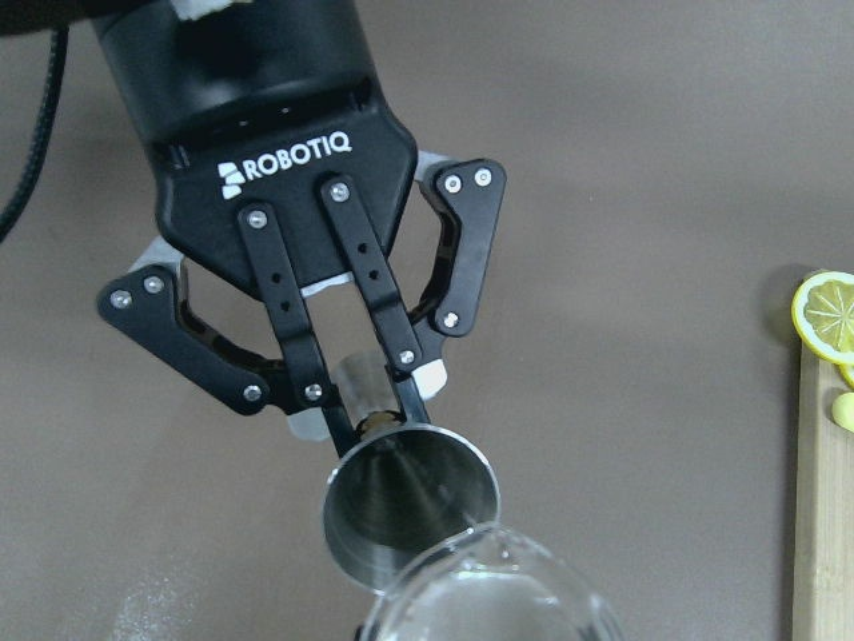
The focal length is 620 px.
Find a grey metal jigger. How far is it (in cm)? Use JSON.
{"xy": [414, 484], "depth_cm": 17.5}
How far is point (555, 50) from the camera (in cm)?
41.7
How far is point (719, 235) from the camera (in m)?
0.40
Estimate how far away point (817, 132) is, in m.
0.42
